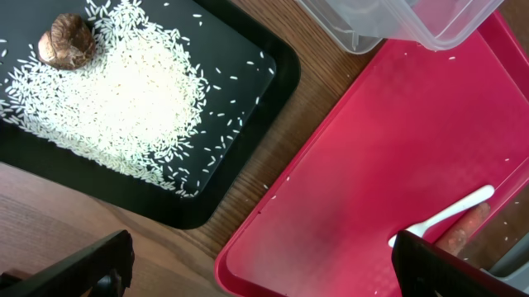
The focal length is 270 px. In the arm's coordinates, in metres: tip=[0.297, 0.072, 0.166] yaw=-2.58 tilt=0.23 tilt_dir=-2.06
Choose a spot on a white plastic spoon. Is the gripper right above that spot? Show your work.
White plastic spoon: at (478, 196)
Going straight down, the gripper lands at: (228, 123)
Gap right in the image ≈ 0.329 m
Gap up in the image ≈ -0.112 m
Image right, in the arm's axes = (cos(yaw), sin(yaw)) = (cos(-2.58), sin(-2.58)) = (-0.846, -0.533)
Image up, in the arm's axes = (-sin(yaw), cos(yaw)) = (0.533, -0.846)
Move = gap right * image right + gap up * image up = 0.329 * (-0.846, -0.533) + (-0.112) * (0.533, -0.846) = (-0.338, -0.081) m
New position = tip + move = (0.297, 0.072) + (-0.338, -0.081) = (-0.041, -0.009) m
Distance to move = sqrt((-0.338)^2 + (-0.081)^2) = 0.348 m
Lined up (within 0.02 m)? 0.348 >= 0.02, so no
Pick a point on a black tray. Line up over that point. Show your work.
Black tray: at (28, 153)
Going straight down, the gripper lands at: (228, 123)
Gap right in the image ≈ -0.166 m
Gap up in the image ≈ -0.015 m
Image right, in the arm's axes = (cos(yaw), sin(yaw)) = (cos(-2.58), sin(-2.58)) = (-0.846, -0.533)
Image up, in the arm's axes = (-sin(yaw), cos(yaw)) = (0.533, -0.846)
Move = gap right * image right + gap up * image up = -0.166 * (-0.846, -0.533) + (-0.015) * (0.533, -0.846) = (0.132, 0.101) m
New position = tip + move = (0.297, 0.072) + (0.132, 0.101) = (0.429, 0.173) m
Distance to move = sqrt(0.132^2 + 0.101^2) = 0.166 m
Lined up before moving (within 0.02 m)? 0.166 >= 0.02, so no
